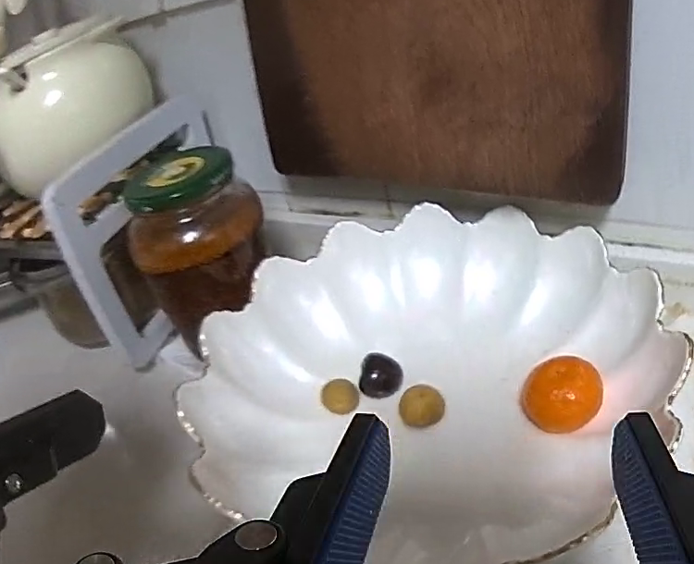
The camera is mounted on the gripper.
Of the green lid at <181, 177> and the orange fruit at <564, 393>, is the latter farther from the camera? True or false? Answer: False
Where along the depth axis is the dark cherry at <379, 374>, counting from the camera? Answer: Its depth is about 35.0 cm.
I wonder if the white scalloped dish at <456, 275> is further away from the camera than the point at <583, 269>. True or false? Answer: True
